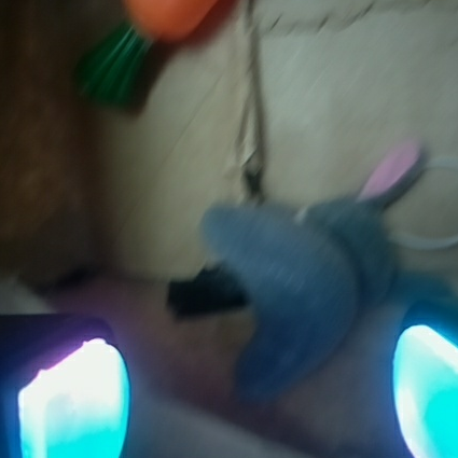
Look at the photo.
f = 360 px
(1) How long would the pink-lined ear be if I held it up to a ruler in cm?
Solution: The estimate for the length of the pink-lined ear is 2.8cm.
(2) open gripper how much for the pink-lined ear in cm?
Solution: For the pink-lined ear, the width is 1.1cm.
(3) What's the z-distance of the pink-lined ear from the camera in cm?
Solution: In camera coordinates, the pink-lined ear has a depth of 13.3cm.
